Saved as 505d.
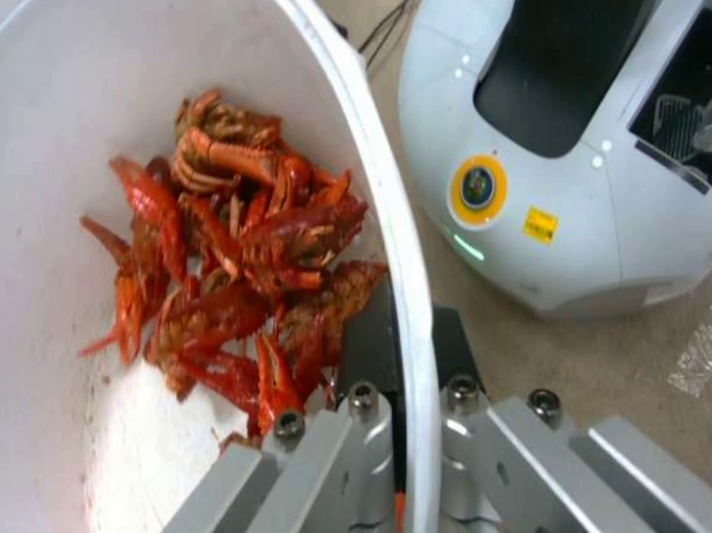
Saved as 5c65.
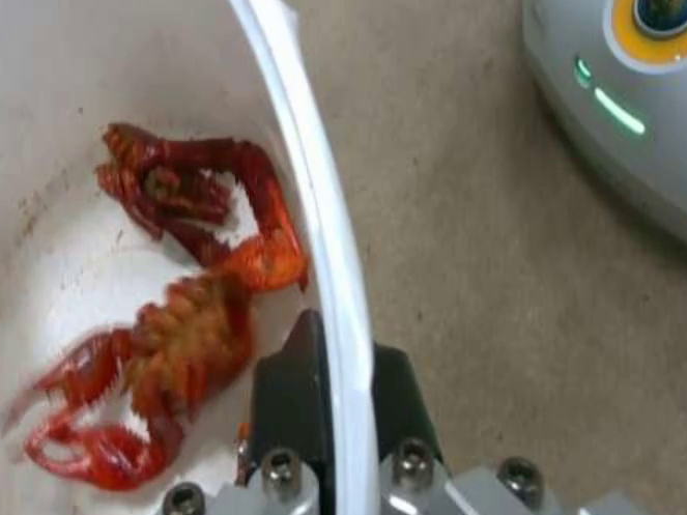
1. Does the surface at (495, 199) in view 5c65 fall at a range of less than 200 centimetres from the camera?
yes
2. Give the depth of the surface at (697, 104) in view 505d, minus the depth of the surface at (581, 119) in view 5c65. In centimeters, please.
-13.7
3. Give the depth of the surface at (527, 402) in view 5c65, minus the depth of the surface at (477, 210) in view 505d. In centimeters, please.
13.7
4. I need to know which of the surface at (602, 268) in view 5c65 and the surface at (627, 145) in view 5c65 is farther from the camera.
surface at (602, 268) in view 5c65
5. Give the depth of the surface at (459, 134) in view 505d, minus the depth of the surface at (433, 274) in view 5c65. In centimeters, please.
-17.7
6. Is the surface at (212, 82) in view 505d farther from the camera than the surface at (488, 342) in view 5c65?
no
